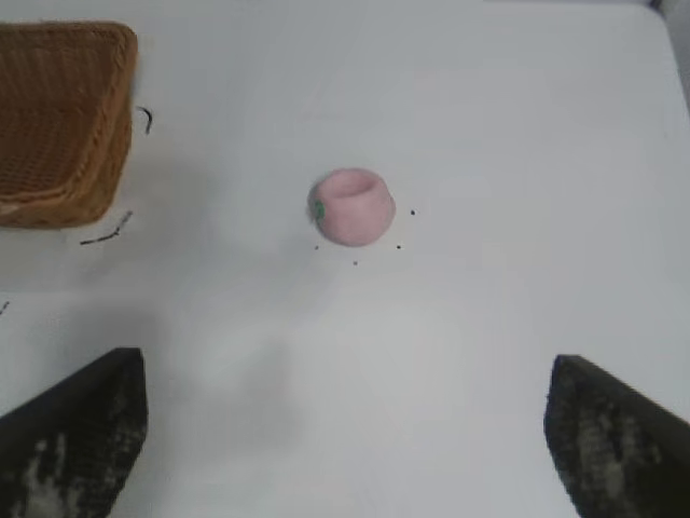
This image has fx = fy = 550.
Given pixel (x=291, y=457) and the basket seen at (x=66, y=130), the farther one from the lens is the basket seen at (x=66, y=130).
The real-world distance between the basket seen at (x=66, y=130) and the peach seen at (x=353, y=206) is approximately 0.279 m.
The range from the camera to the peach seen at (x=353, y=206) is 0.401 m.
